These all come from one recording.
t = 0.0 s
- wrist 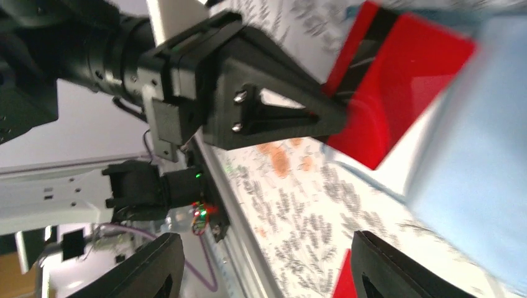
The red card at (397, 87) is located 0.104 m from the end effector's fingertips.
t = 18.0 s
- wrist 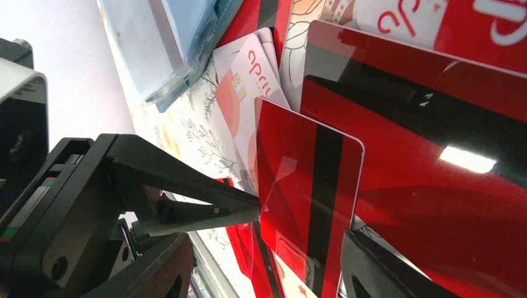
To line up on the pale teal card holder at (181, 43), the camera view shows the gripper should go up.
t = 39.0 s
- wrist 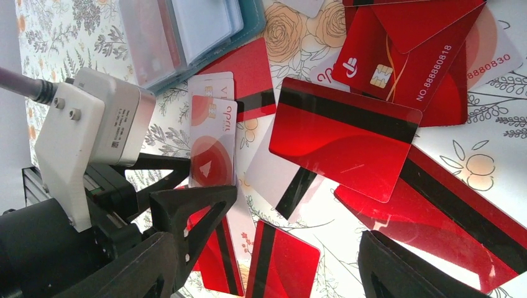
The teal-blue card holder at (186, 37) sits 0.181 m from the gripper's fingertips.
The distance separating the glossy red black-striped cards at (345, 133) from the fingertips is 0.089 m.
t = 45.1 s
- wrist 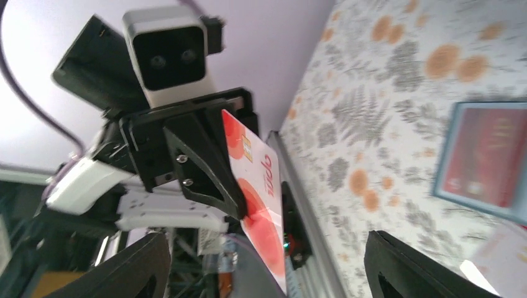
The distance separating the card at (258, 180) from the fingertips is 0.032 m.
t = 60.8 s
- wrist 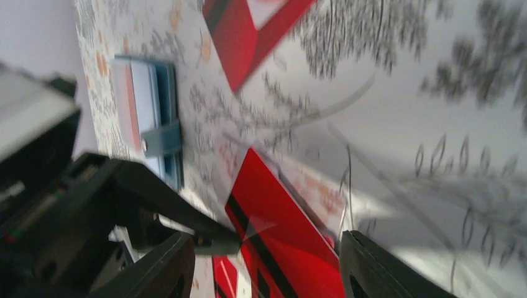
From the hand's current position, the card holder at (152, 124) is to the left.
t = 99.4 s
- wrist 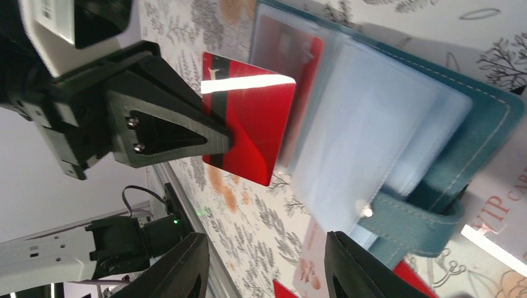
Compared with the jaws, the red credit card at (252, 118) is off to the left.
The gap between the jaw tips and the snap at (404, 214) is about 0.058 m.
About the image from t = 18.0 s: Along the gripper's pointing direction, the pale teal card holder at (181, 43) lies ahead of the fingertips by 0.066 m.
